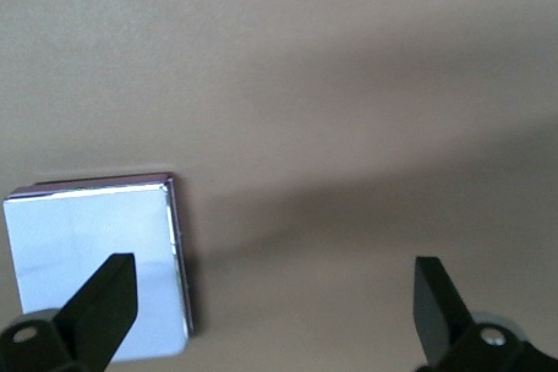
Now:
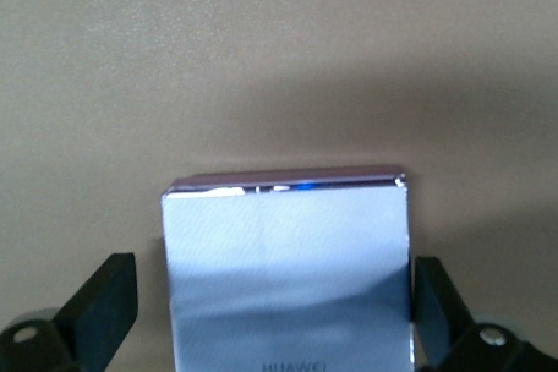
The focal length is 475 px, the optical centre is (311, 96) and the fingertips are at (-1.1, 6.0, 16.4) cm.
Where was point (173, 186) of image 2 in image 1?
[11, 193]
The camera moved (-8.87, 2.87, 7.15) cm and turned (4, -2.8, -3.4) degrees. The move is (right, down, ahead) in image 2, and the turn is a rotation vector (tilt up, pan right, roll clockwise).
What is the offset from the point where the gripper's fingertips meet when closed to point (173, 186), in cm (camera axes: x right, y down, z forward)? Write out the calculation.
Match in image 1: (11, 193)
Lens distortion: small
With the camera's turn undone = (11, 193) rotated by (-4, 2.8, 3.4) degrees = (32, 208)
Parallax in x = 32 - 173 = -141 px
Pixels from centre = 32 - 311 = -279 px
Depth = (focal length × move right - pixels from centre × move ahead) / parallax = (475 × (-8.87) - (-279) × 7.15) / (-141) = (-4213.25 - (-1994.85)) / (-141) = -2218.4 / (-141) = 15.7 cm
Right of the camera = (x - centre x) × depth / focal length = (173 - 311) × 15.7 / 475 = -4.6 cm
Down from the camera = (y - centre y) × depth / focal length = (186 - 96) × 15.7 / 475 = 3.0 cm
From the fingertips = (right, down, depth) - fingertips = (-4.6, 3.0, 15.7) - (-1.1, 6.0, 16.4) = (-3.5, -3.0, -0.7) cm
Between the fingers? no
